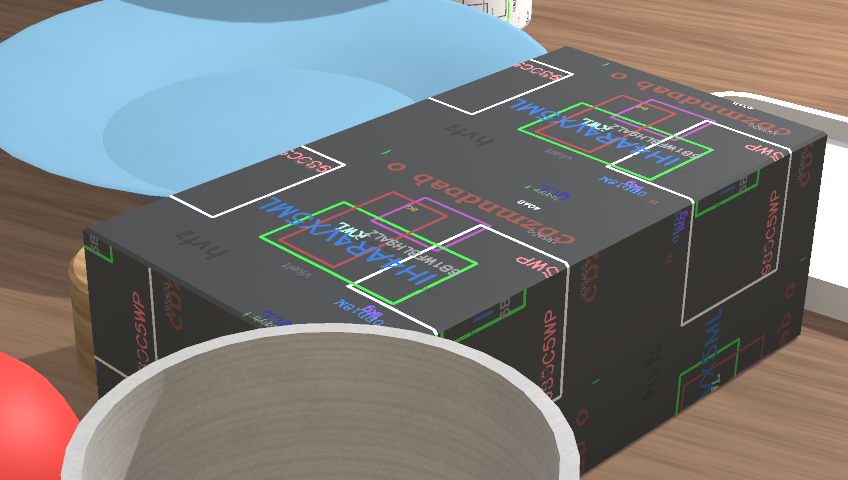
Which is closer to the camera if you compare the surface at x=784, y=138 and the plate at x=227, y=81? surface at x=784, y=138
Okay, the box at x=499, y=240 versus the surface at x=274, y=414: which one's closer to the camera? surface at x=274, y=414
I need the actual distance from the surface at x=539, y=200 to the box at x=499, y=240, not the on-screen one. Use inches. Number only. 0.9
Is the surface at x=223, y=207 less than 8 in away from where the picture was taken? Write 1 for yes and 0 for no. 0
Depth comparison between the surface at x=191, y=330 and the surface at x=784, y=283: which is farther? surface at x=784, y=283
Need depth of the surface at x=666, y=113 from the camera. Use inches. Number only. 16.5
Give me the depth of the surface at x=539, y=200. Use inches. Number only. 14.7
how far between the plate at x=227, y=81 and the surface at x=784, y=283
Use inches. Number only. 9.5
